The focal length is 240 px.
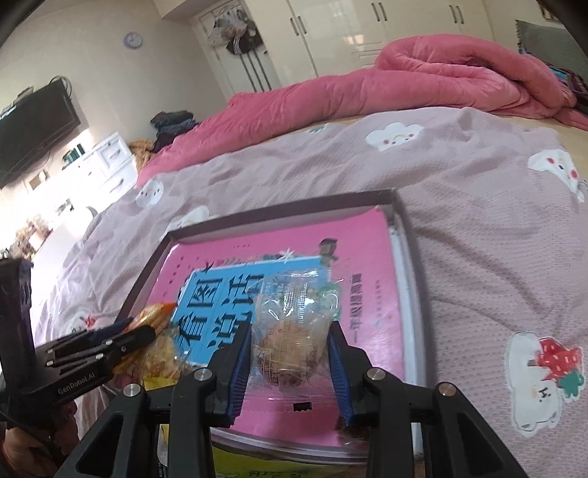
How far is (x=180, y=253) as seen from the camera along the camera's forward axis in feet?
1.01

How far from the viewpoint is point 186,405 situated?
0.05 meters

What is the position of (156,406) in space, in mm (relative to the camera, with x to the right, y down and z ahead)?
(-46, 54, 56)

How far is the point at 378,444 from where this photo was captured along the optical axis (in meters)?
0.04

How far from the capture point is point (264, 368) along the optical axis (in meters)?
0.10

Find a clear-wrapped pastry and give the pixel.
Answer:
[293,324]

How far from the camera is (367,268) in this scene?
0.645 feet

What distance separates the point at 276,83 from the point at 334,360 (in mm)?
3363

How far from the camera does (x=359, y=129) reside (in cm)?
38.1

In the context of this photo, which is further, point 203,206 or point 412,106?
point 412,106

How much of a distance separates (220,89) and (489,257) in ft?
11.77

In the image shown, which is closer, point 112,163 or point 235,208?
point 235,208

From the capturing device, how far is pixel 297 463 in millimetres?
78

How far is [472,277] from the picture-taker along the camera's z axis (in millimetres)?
150

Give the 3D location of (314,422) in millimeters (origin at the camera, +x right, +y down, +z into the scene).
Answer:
(13, 113, 119)

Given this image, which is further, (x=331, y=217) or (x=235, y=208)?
(x=235, y=208)

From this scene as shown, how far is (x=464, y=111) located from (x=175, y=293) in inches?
20.77

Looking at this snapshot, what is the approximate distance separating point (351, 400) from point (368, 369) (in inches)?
0.57
